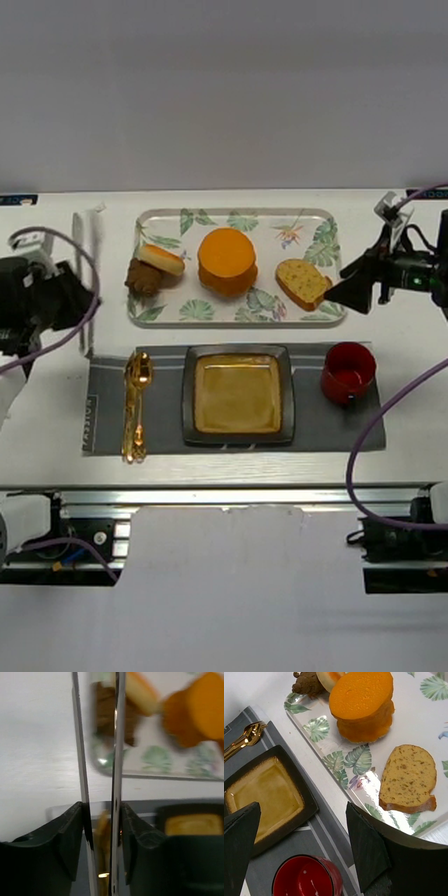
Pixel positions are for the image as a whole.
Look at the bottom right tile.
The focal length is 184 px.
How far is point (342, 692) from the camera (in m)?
0.332
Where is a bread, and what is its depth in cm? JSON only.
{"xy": [408, 782], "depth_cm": 30.0}
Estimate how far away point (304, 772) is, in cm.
39.1
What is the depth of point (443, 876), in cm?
4.9
